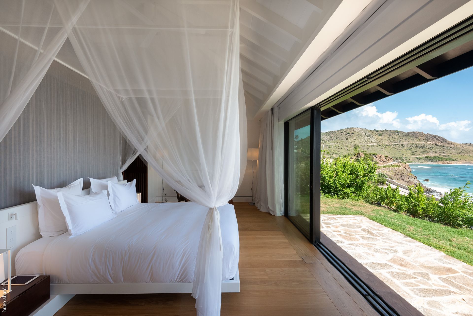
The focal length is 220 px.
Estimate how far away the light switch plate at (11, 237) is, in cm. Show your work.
Edges: (12, 226), (12, 249)
Physical size ≈ 18.7 cm
Apparent size = 249 - 226 = 23 px
Depth = focal length · physical size / apparent size = 220 · 18.7 / 23 = 178.9 cm
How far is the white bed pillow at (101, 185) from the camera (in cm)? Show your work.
Edges: (90, 184), (117, 182)
Physical size ≈ 36.9 cm
Apparent size = √((117 - 90)² + (184 - 182)²) = 27 px
Depth = focal length · physical size / apparent size = 220 · 36.9 / 27 = 300.7 cm
